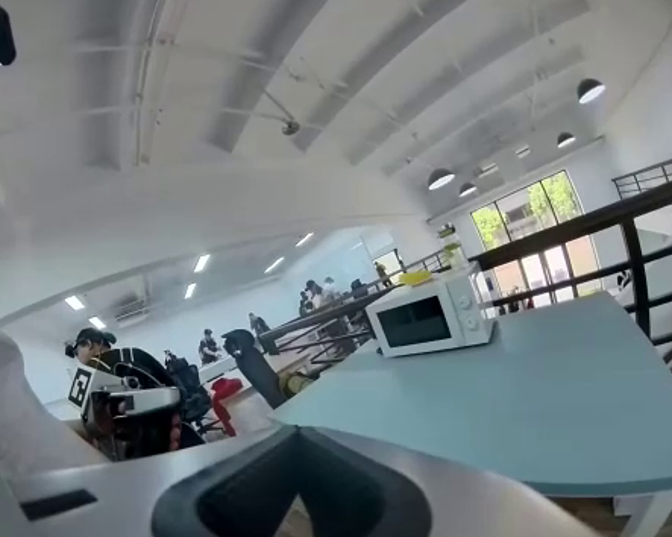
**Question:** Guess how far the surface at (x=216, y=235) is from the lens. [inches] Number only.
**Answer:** 98.1

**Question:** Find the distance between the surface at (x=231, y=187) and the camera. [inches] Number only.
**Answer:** 113.2

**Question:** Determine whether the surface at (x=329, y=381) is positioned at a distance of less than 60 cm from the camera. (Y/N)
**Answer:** N.

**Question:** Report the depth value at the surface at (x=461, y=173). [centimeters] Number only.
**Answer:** 655.9

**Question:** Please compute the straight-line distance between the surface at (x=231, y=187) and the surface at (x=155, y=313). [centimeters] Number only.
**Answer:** 486.8

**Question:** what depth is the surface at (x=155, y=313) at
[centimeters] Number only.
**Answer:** 517.6

